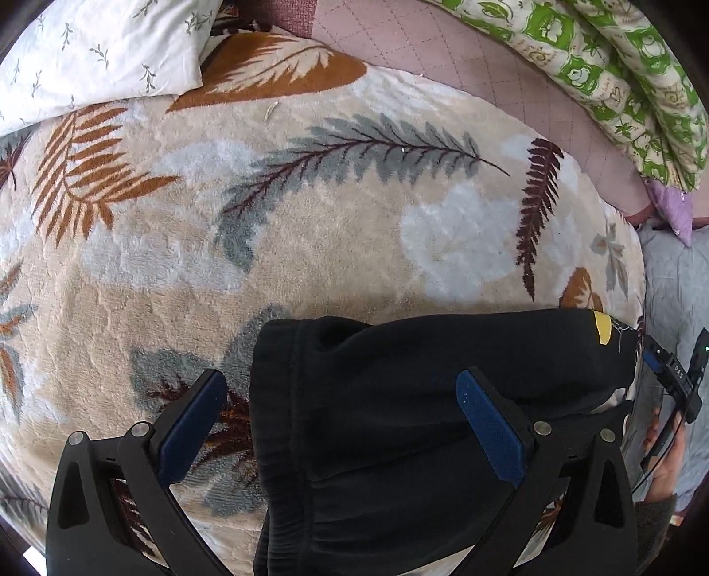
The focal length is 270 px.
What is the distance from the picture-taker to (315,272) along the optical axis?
15.4 cm

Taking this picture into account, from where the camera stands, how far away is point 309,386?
126 millimetres

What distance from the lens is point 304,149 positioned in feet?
0.53

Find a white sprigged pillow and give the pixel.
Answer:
(89, 58)

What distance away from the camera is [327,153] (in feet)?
0.54

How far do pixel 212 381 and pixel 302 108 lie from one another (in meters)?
0.19

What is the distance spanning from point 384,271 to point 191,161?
0.14 m

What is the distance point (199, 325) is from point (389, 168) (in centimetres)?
15.7

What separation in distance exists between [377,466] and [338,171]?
0.596ft

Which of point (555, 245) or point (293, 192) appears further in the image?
point (555, 245)

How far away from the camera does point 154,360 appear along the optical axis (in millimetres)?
126

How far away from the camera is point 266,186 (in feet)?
0.50

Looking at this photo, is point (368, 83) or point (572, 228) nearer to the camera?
point (368, 83)

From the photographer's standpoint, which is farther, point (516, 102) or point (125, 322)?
point (516, 102)

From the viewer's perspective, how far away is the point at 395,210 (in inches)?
6.70

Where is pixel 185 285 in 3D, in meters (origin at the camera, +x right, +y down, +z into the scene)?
(-0.087, -0.003, 0.135)

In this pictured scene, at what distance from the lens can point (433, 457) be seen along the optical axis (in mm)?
138

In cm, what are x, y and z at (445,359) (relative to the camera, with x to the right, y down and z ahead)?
(5.8, 3.8, 14.2)
